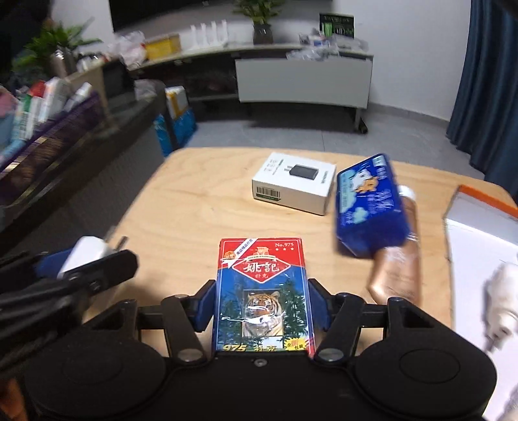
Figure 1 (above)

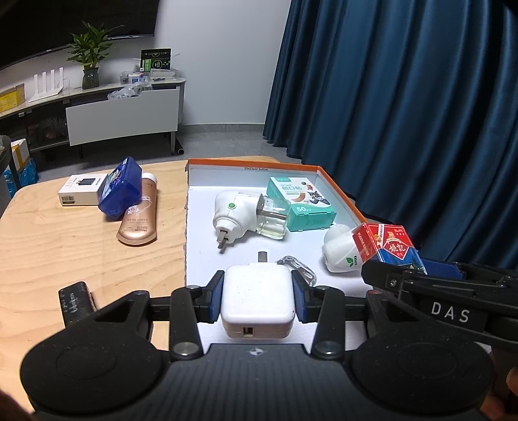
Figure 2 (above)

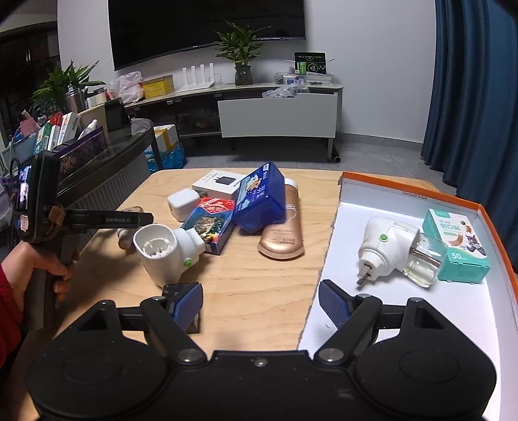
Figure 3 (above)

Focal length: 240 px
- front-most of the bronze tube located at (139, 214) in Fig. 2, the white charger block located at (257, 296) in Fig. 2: the white charger block
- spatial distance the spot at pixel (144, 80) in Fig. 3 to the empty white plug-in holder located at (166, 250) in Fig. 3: 181cm
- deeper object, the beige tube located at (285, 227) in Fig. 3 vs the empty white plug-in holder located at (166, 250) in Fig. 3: the beige tube
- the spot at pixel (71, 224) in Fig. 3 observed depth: 18cm
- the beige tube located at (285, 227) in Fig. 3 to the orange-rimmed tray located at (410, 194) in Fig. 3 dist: 19cm
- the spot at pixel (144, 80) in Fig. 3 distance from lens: 141cm
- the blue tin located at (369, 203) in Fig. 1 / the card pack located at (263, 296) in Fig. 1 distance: 11cm
